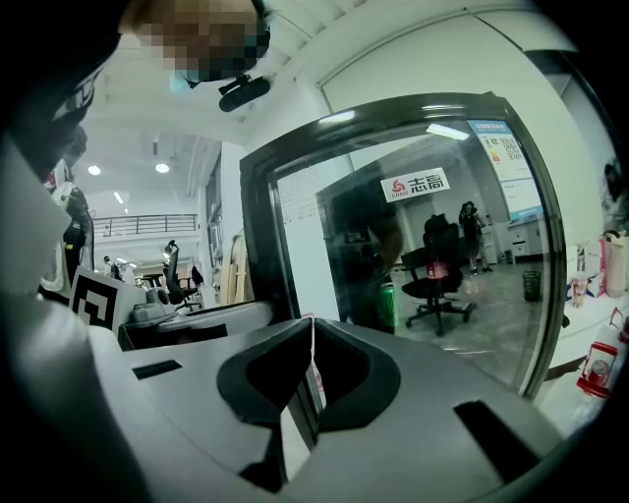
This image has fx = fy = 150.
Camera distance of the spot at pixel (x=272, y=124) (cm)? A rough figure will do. 129 cm
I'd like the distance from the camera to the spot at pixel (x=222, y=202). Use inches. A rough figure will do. 93 in
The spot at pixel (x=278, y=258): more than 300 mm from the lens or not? nope
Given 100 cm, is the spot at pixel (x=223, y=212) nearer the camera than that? nope
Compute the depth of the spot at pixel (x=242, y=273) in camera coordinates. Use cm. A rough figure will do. 151 cm
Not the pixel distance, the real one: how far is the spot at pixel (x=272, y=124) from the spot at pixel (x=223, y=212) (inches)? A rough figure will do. 68 in
